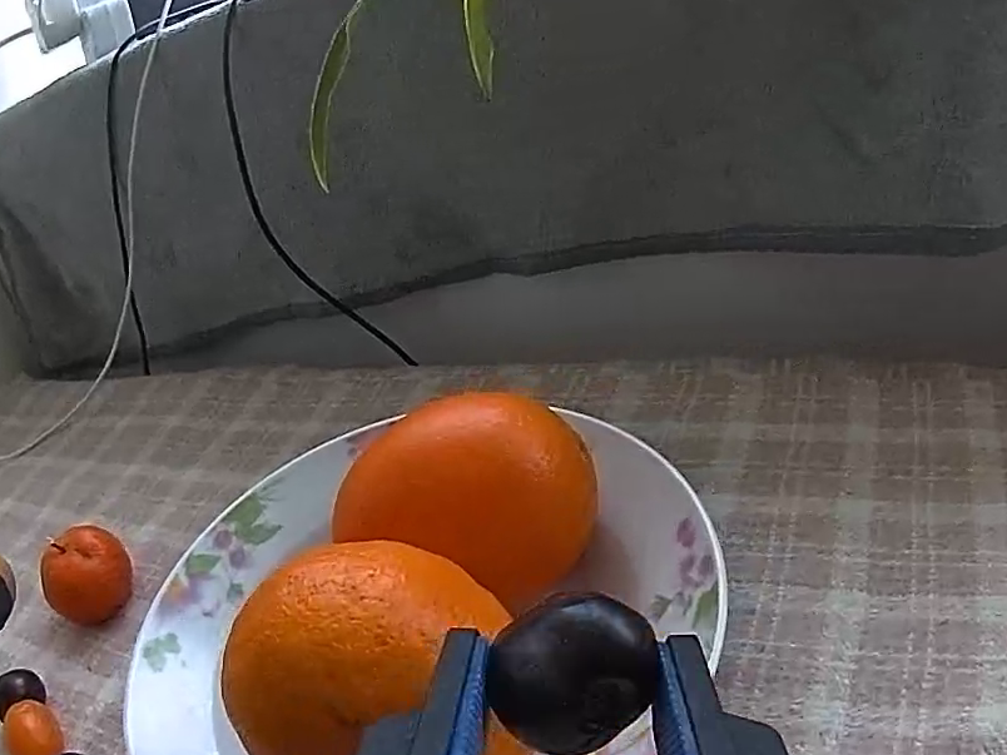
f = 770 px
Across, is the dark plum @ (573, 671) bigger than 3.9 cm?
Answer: No.
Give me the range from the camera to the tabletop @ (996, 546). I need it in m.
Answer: 0.214
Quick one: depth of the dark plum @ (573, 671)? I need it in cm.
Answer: 11.5
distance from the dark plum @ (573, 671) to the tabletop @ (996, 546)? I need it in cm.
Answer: 16.7
